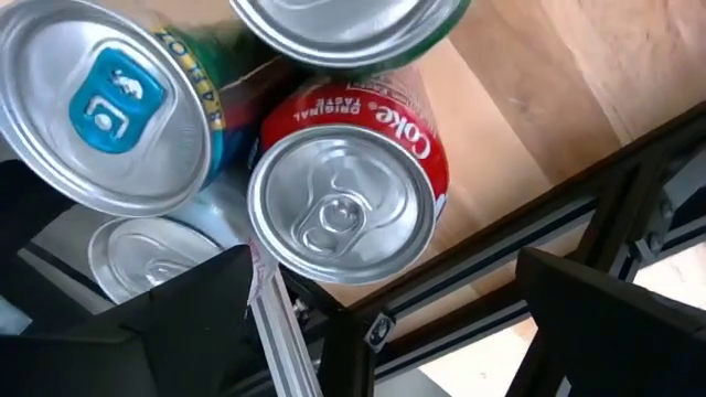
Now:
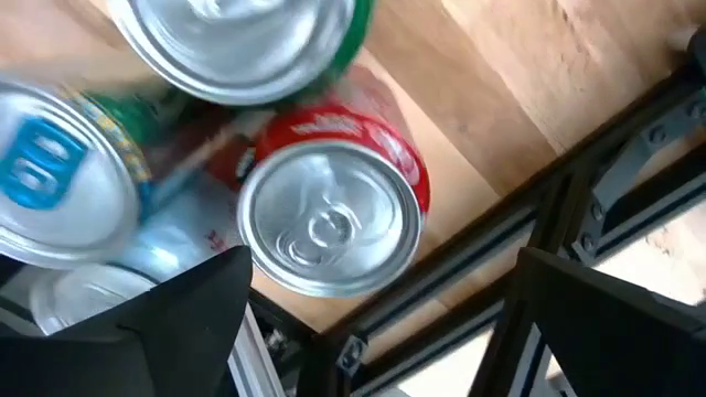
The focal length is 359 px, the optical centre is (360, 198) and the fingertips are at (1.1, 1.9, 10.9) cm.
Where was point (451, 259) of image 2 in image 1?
[495, 244]
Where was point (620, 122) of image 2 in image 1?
[702, 115]
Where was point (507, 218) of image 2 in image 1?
[561, 207]
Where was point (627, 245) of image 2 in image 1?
[693, 243]
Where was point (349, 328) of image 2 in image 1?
[376, 306]
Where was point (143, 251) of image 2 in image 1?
[202, 209]
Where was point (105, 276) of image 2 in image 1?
[163, 230]
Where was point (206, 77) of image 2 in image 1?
[293, 33]
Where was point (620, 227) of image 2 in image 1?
[690, 225]
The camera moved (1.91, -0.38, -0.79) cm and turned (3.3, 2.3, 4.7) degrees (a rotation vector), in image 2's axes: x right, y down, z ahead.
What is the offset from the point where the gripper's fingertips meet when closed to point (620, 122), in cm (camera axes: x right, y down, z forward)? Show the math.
In image 1: (702, 115)
Lens distortion: small
Without the rotation = (702, 115) rotated by (-3.3, -2.3, -4.7) degrees = (665, 113)
Shift in x = 665 - 620 = 45 px
Pixels from centre = 665 - 360 = 305 px
Depth = (focal length * move right - pixels from centre * move ahead) / shift = (359 * 1.91 - 305 * (-0.79)) / 45 = (685.69 - (-240.95)) / 45 = 926.64 / 45 = 20.6 cm
Right of the camera: about 15.1 cm
Down from the camera: about -4.4 cm
From the fingertips = (right, down, depth) - fingertips = (15.1, -4.4, 20.6) - (1.1, 1.9, 10.9) = (14.0, -6.3, 9.7) cm
If I closed now, would that point be between the fingertips? no
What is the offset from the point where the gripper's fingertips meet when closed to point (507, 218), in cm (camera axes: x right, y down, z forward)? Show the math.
In image 1: (561, 207)
Lens distortion: small
Without the rotation = (561, 207) rotated by (-3.3, -2.3, -4.7) degrees = (544, 212)
Shift in x = 544 - 507 = 37 px
Pixels from centre = 544 - 360 = 184 px
Depth = (focal length * move right - pixels from centre * move ahead) / shift = (359 * 1.91 - 184 * (-0.79)) / 37 = (685.69 - (-145.36)) / 37 = 831.05 / 37 = 22.5 cm
Right of the camera = (x - centre x) * depth / focal length = (507 - 360) * 22.5 / 359 = 9.2 cm
Down from the camera = (y - centre y) * depth / focal length = (218 - 198) * 22.5 / 359 = 1.3 cm
From the fingertips = (right, down, depth) - fingertips = (9.2, 1.3, 22.5) - (1.1, 1.9, 10.9) = (8.1, -0.6, 11.6) cm
If I closed now, would that point be between the fingertips? no
